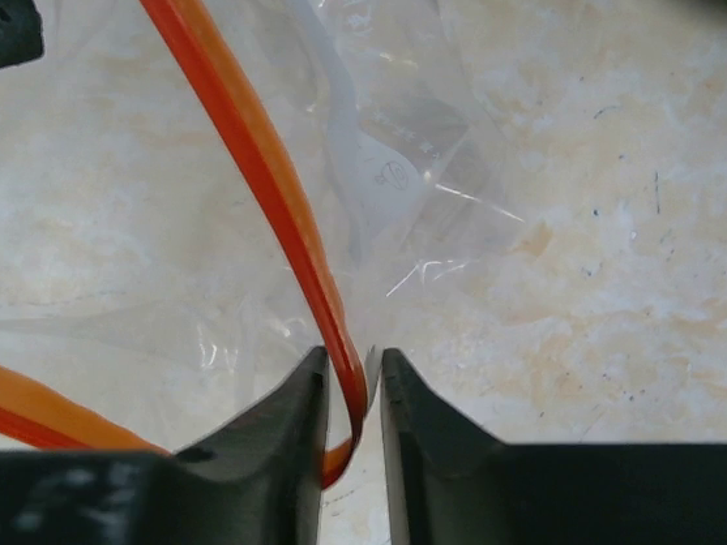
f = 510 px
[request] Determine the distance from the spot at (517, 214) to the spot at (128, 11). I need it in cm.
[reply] My estimate is 23 cm.
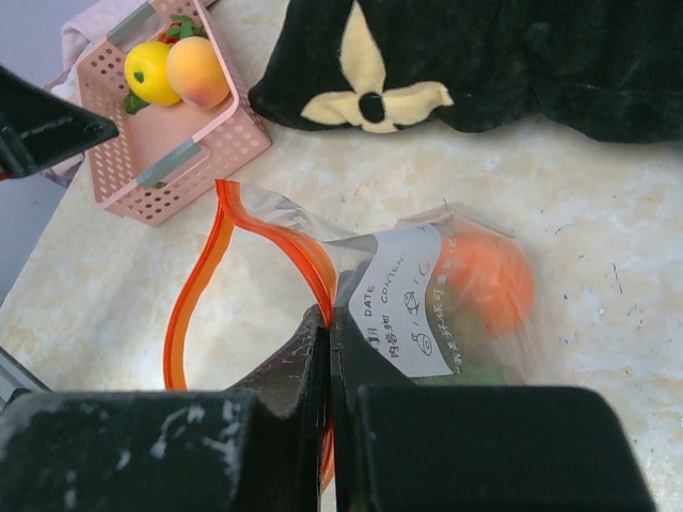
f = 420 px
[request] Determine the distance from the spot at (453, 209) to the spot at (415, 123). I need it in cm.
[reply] My estimate is 9 cm.
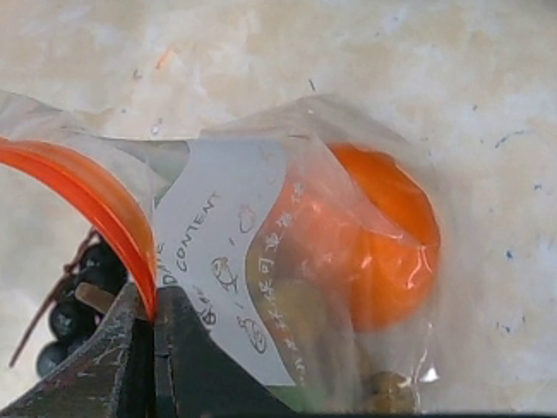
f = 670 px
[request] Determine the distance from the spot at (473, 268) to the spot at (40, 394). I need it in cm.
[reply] My estimate is 28 cm.
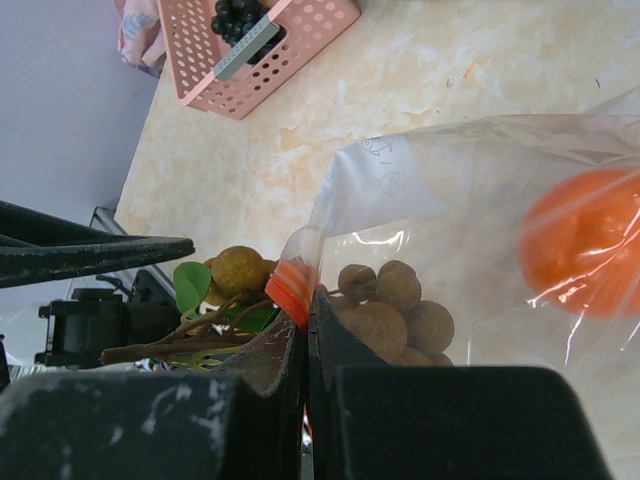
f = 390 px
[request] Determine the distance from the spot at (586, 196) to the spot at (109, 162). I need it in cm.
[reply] My estimate is 70 cm.
